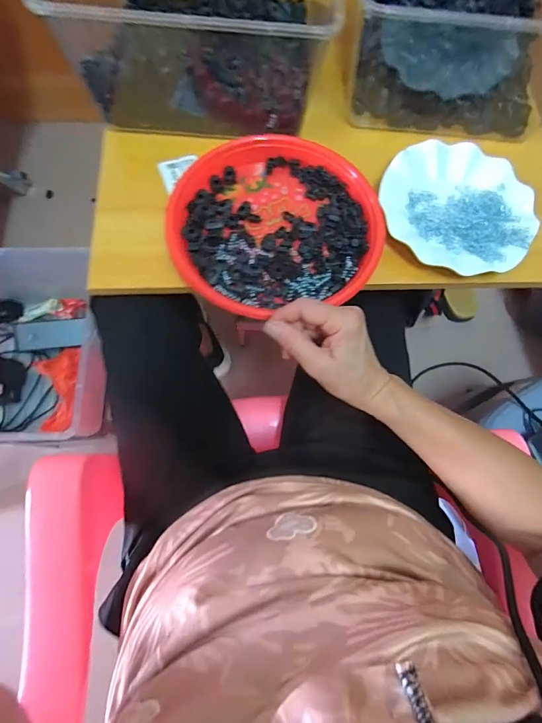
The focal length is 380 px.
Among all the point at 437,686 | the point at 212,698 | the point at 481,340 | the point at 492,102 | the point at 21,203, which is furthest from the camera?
the point at 21,203

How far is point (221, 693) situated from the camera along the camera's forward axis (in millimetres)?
207

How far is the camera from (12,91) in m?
0.986

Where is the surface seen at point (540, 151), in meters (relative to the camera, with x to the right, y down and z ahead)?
(0.365, -0.284, 0.512)

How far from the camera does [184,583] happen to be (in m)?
0.281

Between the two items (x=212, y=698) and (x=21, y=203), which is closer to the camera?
(x=212, y=698)

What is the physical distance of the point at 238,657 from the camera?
0.730 feet

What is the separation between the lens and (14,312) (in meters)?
0.725

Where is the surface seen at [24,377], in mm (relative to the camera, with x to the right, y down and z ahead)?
(-440, 29, 673)

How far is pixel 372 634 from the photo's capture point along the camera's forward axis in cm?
21.2

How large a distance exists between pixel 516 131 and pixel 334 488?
1.792 ft

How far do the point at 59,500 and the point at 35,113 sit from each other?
3.867 ft

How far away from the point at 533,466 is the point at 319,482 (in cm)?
18.4

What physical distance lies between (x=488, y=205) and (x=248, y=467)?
433 millimetres

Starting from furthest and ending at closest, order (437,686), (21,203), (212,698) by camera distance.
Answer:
(21,203), (212,698), (437,686)

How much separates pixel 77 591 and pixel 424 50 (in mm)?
725

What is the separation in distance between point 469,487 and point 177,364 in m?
0.357

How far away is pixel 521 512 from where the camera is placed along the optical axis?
12.29 inches

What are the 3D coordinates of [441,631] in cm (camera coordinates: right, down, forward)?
(9.3, 14.7, 20.5)

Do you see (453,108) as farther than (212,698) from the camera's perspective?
Yes

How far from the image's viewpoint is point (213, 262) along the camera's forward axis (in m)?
0.420

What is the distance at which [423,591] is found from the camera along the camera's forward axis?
23.7cm
